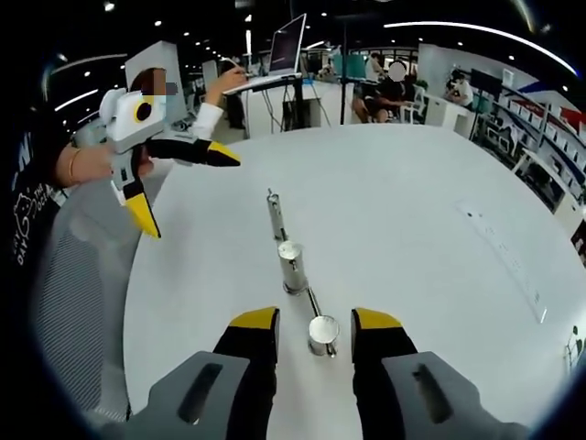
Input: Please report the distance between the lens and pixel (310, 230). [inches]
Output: 10.2 in
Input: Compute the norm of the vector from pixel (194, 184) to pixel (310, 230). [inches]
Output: 11.2 in
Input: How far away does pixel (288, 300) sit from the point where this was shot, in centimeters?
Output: 19.1 cm
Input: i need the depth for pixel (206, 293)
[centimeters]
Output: 19.5 cm
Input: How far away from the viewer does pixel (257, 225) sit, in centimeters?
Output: 27.0 cm
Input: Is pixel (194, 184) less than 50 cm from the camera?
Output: yes
